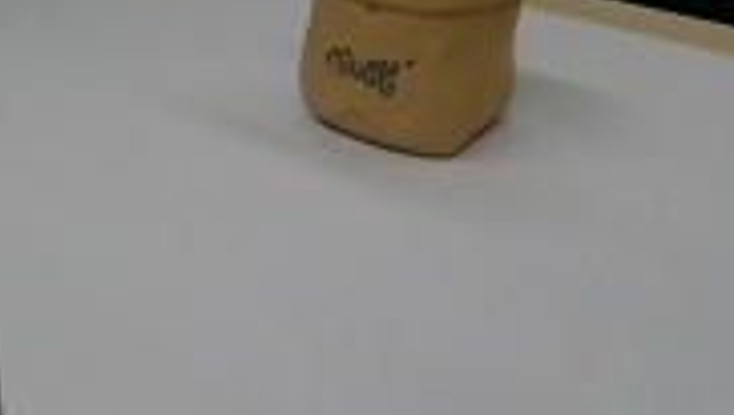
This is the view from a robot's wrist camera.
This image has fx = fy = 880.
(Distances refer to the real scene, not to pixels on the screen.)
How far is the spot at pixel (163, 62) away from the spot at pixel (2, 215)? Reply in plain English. The distance separating the spot at pixel (163, 62) and the spot at pixel (2, 215) is roughly 137 mm.
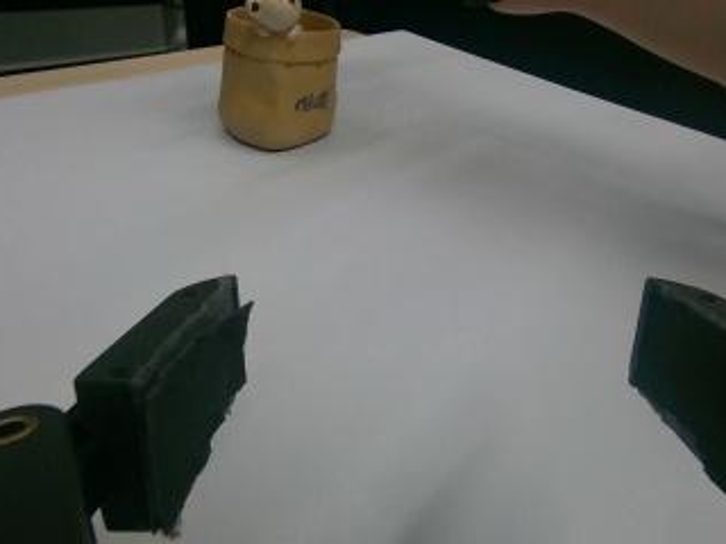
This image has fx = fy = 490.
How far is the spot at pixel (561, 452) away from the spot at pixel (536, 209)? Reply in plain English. The distance separating the spot at pixel (561, 452) and the spot at pixel (536, 209) is roughly 189 mm.
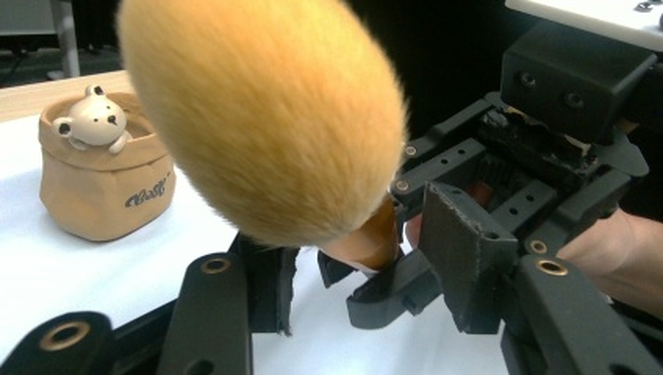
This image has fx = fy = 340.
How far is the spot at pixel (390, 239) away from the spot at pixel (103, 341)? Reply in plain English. The distance separating the spot at pixel (390, 239) and the spot at pixel (103, 341) is roughly 75 mm.
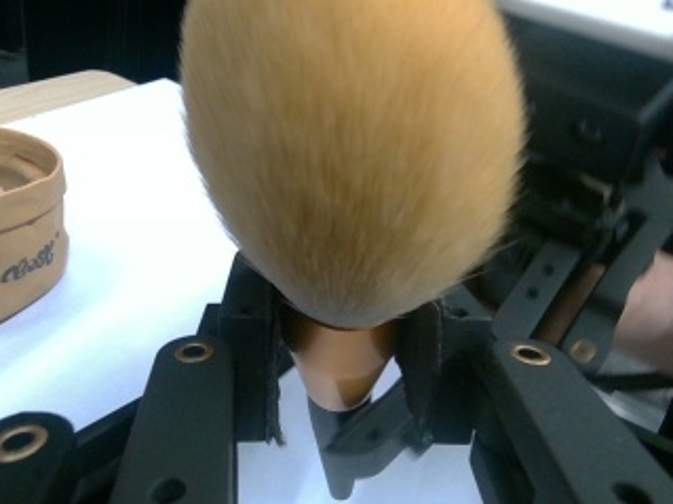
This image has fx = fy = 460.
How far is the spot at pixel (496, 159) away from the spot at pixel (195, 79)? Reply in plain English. The distance separating the spot at pixel (496, 159) and the spot at pixel (195, 79) is roughly 41 mm.
